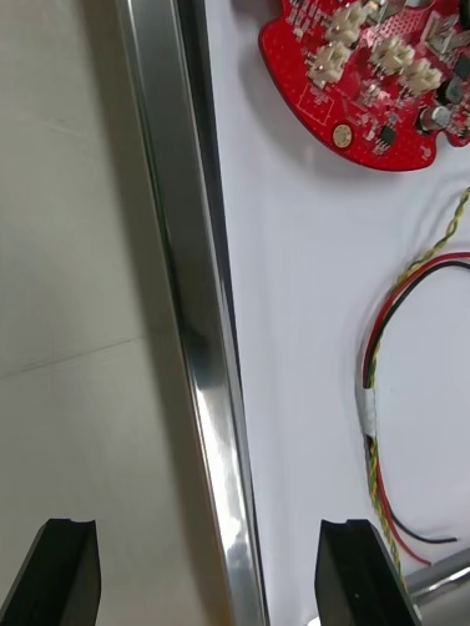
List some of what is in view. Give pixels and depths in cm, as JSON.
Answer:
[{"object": "round red circuit board", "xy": [345, 71], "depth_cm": 14.4}]

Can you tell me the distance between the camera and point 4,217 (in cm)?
12.5

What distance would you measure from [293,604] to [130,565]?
0.09 metres

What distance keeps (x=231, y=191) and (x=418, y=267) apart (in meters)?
0.08

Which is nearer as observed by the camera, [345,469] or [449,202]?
[449,202]

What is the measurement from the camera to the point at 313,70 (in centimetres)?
14.0

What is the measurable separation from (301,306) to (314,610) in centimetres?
15.6

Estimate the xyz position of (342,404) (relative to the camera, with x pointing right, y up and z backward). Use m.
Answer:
(0.041, -0.035, -0.194)

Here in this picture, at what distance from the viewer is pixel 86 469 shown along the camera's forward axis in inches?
6.32

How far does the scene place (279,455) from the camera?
0.19m

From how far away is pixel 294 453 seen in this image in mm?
194

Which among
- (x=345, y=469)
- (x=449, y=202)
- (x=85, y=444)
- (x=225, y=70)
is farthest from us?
(x=345, y=469)

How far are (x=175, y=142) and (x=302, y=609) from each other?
0.21 metres

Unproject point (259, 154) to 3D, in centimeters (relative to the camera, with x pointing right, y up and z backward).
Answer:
(0.7, 4.7, -14.5)

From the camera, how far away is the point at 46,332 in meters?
0.14

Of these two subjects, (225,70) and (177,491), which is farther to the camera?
(177,491)

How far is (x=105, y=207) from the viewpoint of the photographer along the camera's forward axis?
134 millimetres

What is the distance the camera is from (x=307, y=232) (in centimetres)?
16.0
